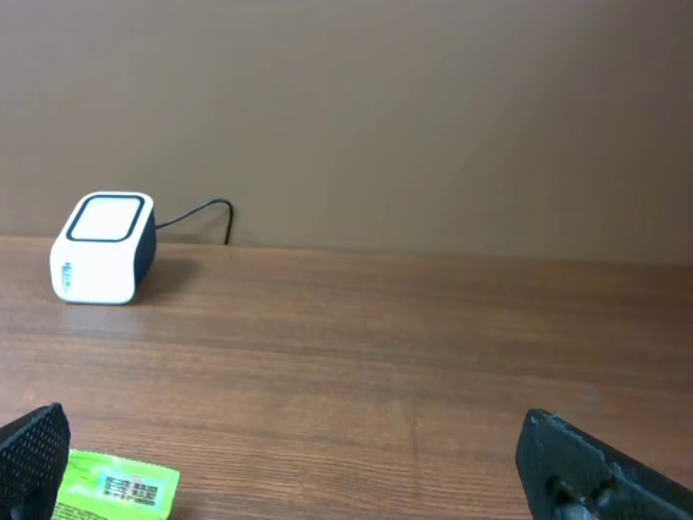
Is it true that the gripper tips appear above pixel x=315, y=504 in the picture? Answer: Yep
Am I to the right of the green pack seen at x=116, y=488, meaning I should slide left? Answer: Yep
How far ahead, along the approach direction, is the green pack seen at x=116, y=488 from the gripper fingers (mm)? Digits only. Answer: 115
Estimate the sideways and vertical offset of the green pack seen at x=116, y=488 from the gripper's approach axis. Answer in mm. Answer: 102 to the left, 160 down
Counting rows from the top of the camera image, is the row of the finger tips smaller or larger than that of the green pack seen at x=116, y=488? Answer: Smaller
